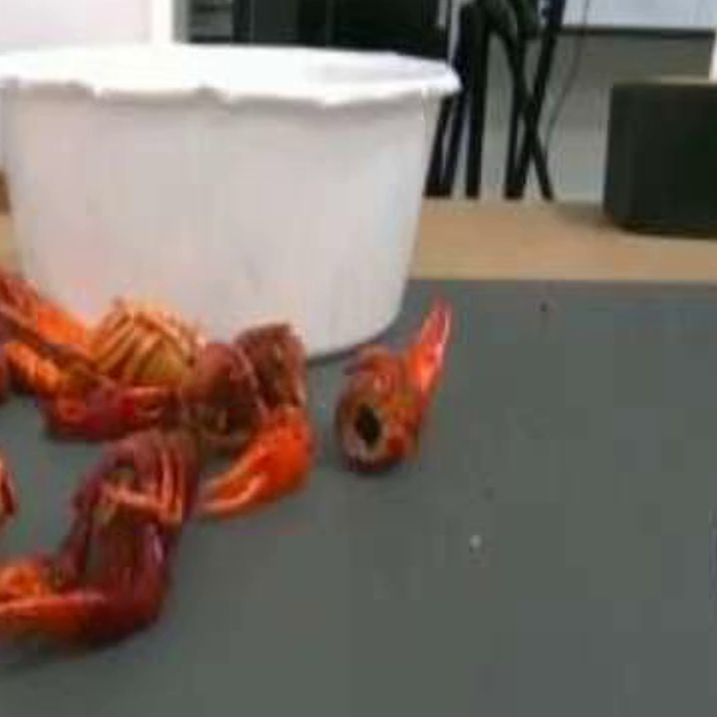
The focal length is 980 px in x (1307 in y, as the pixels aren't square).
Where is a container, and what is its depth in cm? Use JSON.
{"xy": [226, 184], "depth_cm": 38.1}
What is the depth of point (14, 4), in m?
0.68
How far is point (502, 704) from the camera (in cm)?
23.2
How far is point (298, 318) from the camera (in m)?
0.41
